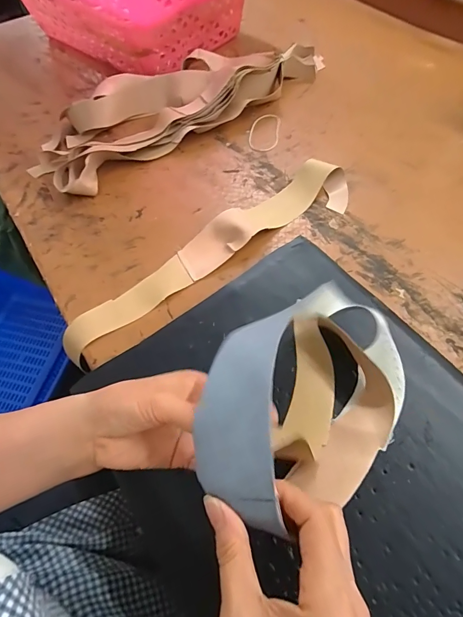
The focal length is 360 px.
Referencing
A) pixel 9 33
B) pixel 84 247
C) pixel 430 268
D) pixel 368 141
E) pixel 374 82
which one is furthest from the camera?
pixel 9 33

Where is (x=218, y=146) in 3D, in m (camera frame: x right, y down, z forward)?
(-0.021, -0.260, 0.555)

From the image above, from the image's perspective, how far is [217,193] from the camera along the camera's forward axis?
1.670ft

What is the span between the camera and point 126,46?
0.560m

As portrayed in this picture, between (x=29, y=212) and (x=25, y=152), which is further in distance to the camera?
(x=25, y=152)

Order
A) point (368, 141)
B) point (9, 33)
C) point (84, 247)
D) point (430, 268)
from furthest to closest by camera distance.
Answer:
point (9, 33) > point (368, 141) > point (84, 247) > point (430, 268)

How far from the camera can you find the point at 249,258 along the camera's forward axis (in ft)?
1.491

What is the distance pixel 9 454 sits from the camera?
0.292 meters

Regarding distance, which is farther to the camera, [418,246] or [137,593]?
[418,246]

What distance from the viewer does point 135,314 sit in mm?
425

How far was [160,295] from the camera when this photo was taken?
43.3cm

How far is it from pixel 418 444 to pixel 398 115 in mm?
501

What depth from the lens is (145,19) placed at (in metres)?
0.511

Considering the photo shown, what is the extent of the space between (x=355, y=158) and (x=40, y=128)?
1.689 ft

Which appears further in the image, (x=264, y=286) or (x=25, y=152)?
(x=25, y=152)

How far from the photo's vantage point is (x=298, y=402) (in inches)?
13.63

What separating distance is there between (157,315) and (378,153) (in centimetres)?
40.6

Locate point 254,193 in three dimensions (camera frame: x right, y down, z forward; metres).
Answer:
(0.033, -0.167, 0.501)

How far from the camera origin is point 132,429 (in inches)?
10.61

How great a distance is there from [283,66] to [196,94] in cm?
16.4

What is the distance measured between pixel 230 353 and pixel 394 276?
0.856 feet

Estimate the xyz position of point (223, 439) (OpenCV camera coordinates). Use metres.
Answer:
(-0.004, 0.082, 0.232)

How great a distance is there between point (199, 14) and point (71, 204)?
39.4 cm
